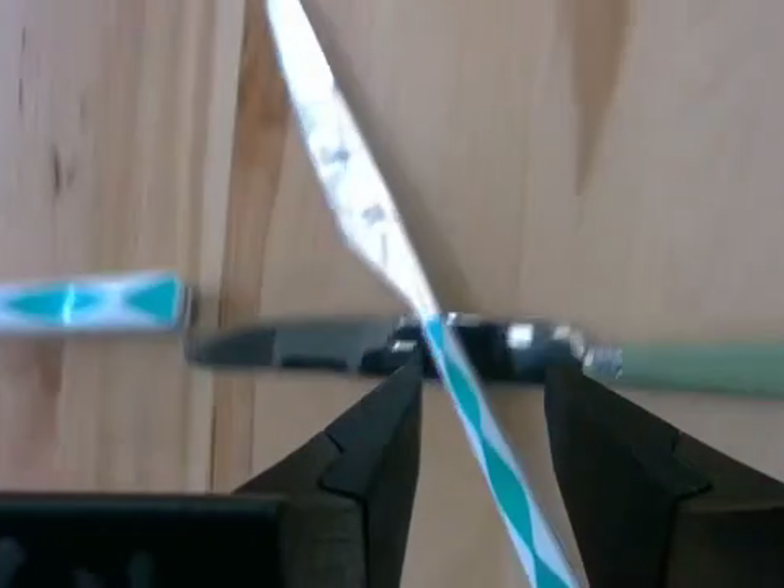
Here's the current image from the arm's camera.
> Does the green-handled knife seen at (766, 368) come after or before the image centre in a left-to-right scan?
after
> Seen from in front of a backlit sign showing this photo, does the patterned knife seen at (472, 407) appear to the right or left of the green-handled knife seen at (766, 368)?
left
